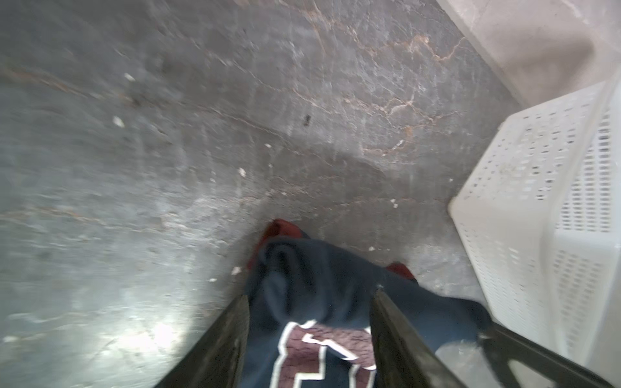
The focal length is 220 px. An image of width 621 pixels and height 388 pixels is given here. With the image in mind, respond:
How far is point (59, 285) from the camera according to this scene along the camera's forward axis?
0.383ft

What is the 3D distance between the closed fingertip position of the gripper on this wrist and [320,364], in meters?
0.08

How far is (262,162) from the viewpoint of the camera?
0.533ft

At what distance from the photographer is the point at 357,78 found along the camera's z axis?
0.20 metres

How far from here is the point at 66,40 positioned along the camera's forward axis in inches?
4.26

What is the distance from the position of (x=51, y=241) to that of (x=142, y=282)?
0.05 metres

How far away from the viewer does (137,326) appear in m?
0.14

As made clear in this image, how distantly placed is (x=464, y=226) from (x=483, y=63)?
0.674 ft

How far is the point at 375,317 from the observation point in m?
0.09

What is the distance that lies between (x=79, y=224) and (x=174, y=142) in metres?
0.06

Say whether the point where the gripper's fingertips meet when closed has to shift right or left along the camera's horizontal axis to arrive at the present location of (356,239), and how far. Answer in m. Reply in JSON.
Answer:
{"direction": "right", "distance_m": 0.048}

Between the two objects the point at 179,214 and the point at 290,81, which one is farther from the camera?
the point at 290,81

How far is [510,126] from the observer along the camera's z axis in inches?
11.96

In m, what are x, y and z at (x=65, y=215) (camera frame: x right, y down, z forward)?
(-0.129, 0.013, 0.115)

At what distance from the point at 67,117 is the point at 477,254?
16.45 inches

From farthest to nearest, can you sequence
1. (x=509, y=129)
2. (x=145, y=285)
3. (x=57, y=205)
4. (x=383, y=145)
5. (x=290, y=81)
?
1. (x=509, y=129)
2. (x=383, y=145)
3. (x=290, y=81)
4. (x=145, y=285)
5. (x=57, y=205)

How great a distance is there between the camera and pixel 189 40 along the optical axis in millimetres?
132

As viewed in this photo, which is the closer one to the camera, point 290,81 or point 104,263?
point 104,263

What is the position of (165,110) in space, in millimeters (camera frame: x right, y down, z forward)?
(-87, -44, 131)

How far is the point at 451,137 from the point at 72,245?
357 millimetres

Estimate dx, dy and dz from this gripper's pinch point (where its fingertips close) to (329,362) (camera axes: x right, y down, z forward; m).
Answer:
(0.014, 0.062, 0.057)

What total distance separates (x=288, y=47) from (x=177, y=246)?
0.15 metres

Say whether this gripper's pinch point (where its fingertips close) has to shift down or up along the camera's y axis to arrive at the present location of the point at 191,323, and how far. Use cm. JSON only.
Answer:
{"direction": "down", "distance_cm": 3.7}

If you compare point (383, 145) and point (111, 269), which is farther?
point (383, 145)

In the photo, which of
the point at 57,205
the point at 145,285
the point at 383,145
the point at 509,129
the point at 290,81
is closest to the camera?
the point at 57,205

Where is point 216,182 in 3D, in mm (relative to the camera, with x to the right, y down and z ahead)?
(-63, -4, 149)

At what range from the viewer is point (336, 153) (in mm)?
194
